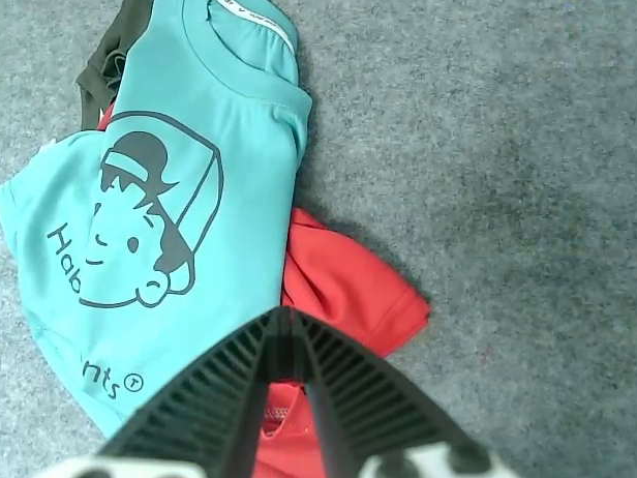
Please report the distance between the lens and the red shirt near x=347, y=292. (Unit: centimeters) Approximately 26.5cm
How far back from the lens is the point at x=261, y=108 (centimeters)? Approximately 30.2cm
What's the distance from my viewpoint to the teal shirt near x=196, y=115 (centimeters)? Approximately 31.5cm
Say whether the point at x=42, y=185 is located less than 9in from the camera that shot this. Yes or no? No
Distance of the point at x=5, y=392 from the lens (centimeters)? Approximately 33.3cm
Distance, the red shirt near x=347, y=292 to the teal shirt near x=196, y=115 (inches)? Approximately 6.2in
